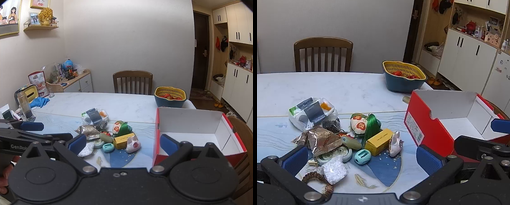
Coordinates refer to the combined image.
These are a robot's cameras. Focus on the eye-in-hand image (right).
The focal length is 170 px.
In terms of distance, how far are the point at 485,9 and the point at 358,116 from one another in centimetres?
239.7

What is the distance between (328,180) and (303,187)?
0.246 meters

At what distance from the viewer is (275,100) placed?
1.562 feet

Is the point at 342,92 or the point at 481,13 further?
the point at 481,13

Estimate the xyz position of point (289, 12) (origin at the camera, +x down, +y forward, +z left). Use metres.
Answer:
(-0.695, 0.996, 0.683)

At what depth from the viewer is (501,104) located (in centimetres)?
171.6

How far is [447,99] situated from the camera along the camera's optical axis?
20.54 inches

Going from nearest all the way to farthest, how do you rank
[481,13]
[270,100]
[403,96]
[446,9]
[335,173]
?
[335,173], [270,100], [403,96], [481,13], [446,9]

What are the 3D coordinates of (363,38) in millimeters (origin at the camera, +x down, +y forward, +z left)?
(-541, 1350, 156)

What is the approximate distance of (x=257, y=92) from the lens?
0.489 m

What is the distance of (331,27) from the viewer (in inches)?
47.25

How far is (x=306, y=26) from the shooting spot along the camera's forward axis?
3.664 ft

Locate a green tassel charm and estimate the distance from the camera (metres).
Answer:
[370, 125], 0.412 metres

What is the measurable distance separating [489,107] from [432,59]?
265.5 centimetres

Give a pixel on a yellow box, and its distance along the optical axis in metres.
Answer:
(379, 140), 0.383 metres

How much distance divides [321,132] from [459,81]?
247.5cm

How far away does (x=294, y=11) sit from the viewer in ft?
3.300

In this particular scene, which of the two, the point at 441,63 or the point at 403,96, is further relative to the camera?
the point at 441,63

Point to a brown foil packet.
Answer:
(321,139)

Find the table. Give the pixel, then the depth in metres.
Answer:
[273,91], 0.520 metres

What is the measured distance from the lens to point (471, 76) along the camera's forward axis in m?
2.174

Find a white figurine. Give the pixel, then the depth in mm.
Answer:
[396,141], 378 mm

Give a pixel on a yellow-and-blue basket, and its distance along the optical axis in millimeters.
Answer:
(403, 78), 602 millimeters
